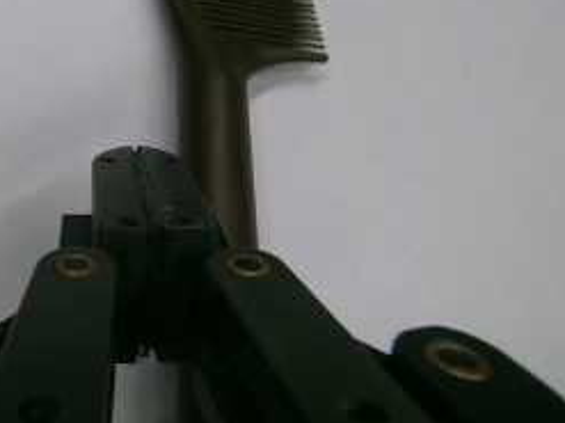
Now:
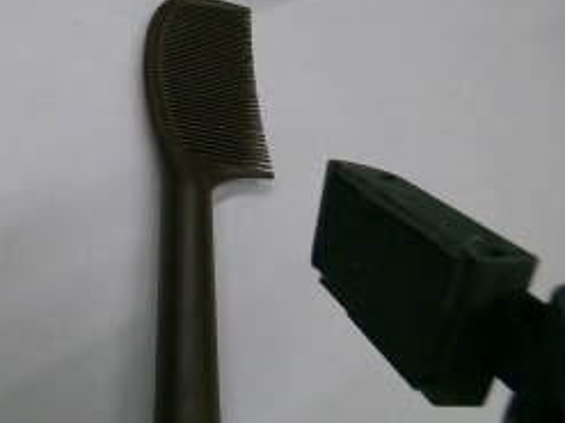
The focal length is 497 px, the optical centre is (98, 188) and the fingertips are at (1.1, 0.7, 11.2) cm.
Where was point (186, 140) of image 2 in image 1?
[210, 14]
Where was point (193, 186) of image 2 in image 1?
[222, 75]
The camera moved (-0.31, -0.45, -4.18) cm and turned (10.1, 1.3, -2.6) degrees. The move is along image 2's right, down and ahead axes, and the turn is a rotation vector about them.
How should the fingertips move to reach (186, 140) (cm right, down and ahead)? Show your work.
Match in image 1: (210, 14)
Lens distortion: small
With the camera's turn undone = (210, 14) rotated by (-10.1, -1.3, 2.6) degrees = (199, 113)
Disparity in y = 113 − 140 = -27 px
Pixels from centre = 113 − 188 = -75 px
Depth = (focal length × move down − pixels from centre × move ahead) / disparity = (497 × (-0.45) − (-75) × (-4.18)) / (-27) = (-223.65 − 313.5) / (-27) = -537.15 / (-27) = 19.9 cm
Right of the camera = (x − centre x) × depth / focal length = (186 − 98) × 19.9 / 497 = 3.5 cm
Down from the camera = (y − centre y) × depth / focal length = (140 − 188) × 19.9 / 497 = -1.9 cm
From the fingertips = (right, down, depth) − fingertips = (3.5, -1.9, 19.9) − (1.1, 0.7, 11.2) = (2.4, -2.6, 8.7) cm
Is that point where the fingertips would close? no
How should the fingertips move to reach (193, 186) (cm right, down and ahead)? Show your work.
Match in image 1: (222, 75)
Lens distortion: small
With the camera's turn undone = (222, 75) rotated by (-10.1, -1.3, 2.6) degrees = (210, 170)
Disparity in x = 210 − 193 = 17 px
Pixels from centre = 210 − 98 = 112 px
Depth = (focal length × move right − pixels from centre × move ahead) / disparity = (497 × (-0.31) − 112 × (-4.18)) / 17 = (-154.07 − (-468.16)) / 17 = 314.09 / 17 = 18.5 cm
Right of the camera = (x − centre x) × depth / focal length = (193 − 98) × 18.5 / 497 = 3.5 cm
Down from the camera = (y − centre y) × depth / focal length = (186 − 188) × 18.5 / 497 = -0.1 cm
From the fingertips = (right, down, depth) − fingertips = (3.5, -0.1, 18.5) − (1.1, 0.7, 11.2) = (2.4, -0.8, 7.3) cm
Is that point where the fingertips would close? no
